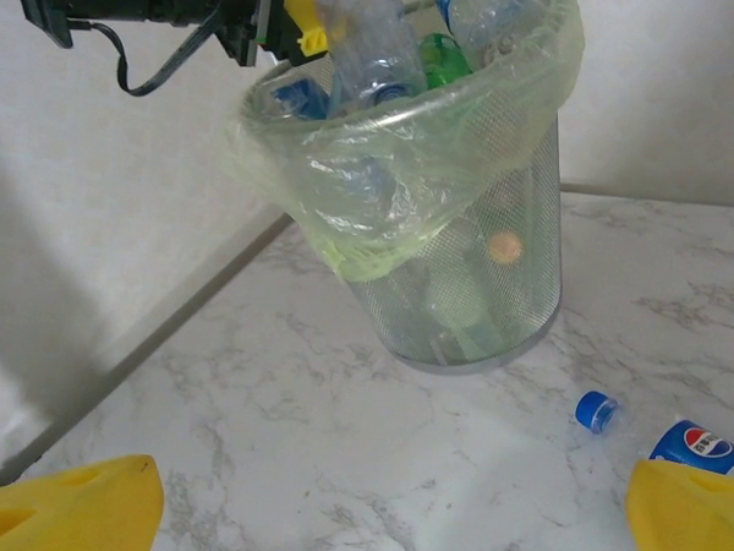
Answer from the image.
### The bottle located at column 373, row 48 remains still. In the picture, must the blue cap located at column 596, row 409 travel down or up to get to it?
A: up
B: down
A

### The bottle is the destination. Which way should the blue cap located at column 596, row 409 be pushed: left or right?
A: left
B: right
A

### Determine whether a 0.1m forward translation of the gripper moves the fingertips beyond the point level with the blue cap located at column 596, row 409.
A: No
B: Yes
A

